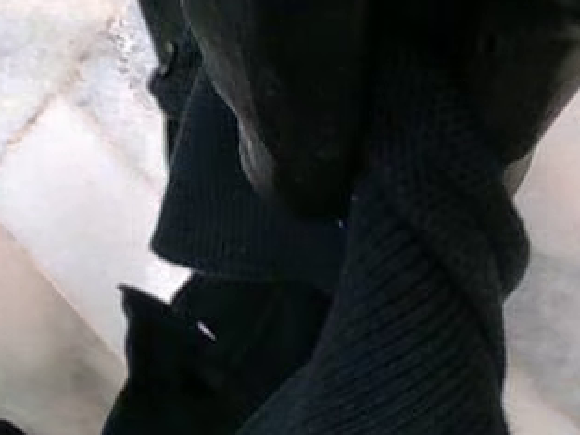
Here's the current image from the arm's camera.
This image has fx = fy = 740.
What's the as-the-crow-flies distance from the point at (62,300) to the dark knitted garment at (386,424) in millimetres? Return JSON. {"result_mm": 629}
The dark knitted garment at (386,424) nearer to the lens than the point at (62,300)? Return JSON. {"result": true}
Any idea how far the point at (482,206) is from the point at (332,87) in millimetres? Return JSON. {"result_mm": 18}
